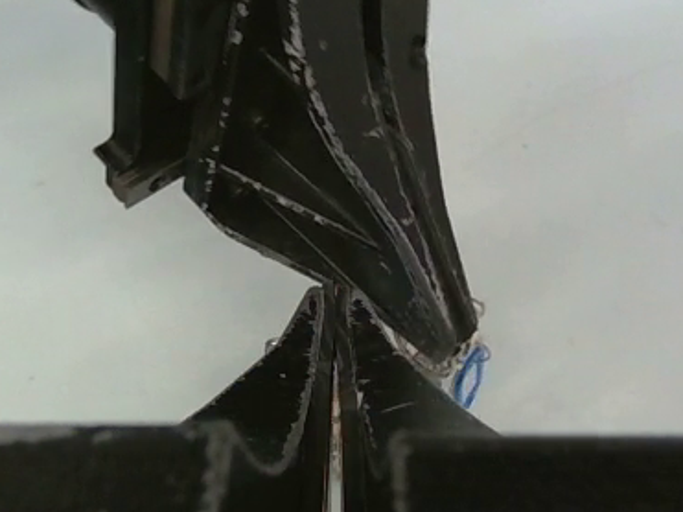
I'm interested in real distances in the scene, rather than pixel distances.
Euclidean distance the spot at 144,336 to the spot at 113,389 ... 32 millimeters.
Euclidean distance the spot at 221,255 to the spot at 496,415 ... 177 millimeters.
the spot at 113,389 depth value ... 366 millimeters.
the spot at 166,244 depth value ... 412 millimeters.
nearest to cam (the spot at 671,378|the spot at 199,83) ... The spot at 199,83.
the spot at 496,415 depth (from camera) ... 393 millimeters.
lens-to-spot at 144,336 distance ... 382 millimeters.
